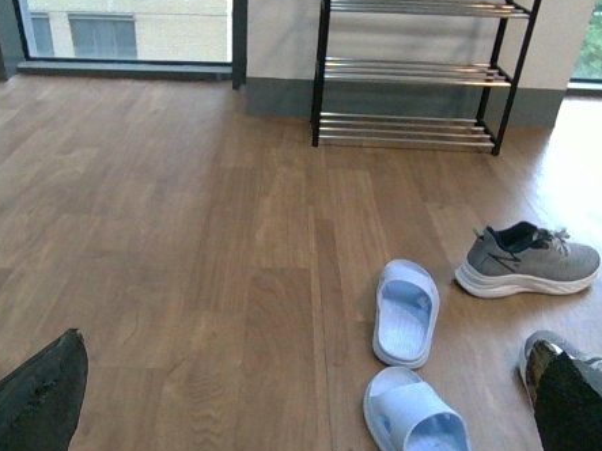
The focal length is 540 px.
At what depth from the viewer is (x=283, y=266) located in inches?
38.92

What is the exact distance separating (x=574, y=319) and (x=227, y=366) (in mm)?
564

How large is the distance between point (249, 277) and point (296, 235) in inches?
6.63

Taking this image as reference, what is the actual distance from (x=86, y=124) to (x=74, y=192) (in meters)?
0.429

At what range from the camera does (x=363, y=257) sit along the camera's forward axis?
102.5cm

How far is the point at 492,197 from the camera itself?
1.261 m

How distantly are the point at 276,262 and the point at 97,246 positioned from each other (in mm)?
349

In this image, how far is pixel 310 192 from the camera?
1244 mm

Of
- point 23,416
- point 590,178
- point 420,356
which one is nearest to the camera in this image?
point 23,416

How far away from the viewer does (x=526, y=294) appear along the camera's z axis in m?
0.958

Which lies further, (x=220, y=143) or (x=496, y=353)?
(x=220, y=143)

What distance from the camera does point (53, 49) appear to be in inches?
79.61

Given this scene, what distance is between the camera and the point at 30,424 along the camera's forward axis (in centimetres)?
7.6

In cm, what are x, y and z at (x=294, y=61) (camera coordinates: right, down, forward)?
(-2.1, -46.5, 155.8)

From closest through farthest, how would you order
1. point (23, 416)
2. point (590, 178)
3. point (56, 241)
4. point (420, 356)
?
1. point (23, 416)
2. point (420, 356)
3. point (56, 241)
4. point (590, 178)

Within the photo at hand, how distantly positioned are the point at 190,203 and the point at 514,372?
719 millimetres

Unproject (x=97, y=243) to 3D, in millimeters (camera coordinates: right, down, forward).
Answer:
(-397, 36, 1026)

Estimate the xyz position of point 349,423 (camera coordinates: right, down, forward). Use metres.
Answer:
(0.063, 0.256, 0.702)

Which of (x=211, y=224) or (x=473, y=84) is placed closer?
(x=211, y=224)

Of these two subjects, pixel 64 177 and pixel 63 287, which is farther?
pixel 64 177

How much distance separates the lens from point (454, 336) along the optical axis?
86.4cm

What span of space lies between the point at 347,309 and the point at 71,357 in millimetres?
821

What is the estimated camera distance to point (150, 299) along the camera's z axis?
2.918ft
